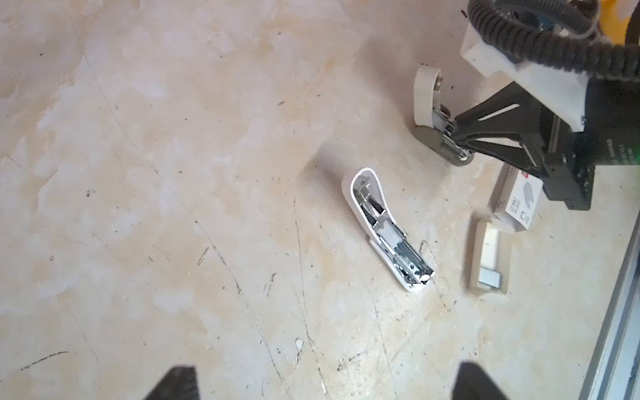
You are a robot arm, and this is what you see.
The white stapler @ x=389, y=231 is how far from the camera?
13.7 inches
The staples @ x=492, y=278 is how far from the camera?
15.3 inches
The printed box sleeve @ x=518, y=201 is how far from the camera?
15.7 inches
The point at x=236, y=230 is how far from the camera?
12.5 inches
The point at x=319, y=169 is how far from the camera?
13.8 inches
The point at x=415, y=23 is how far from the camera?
16.0 inches
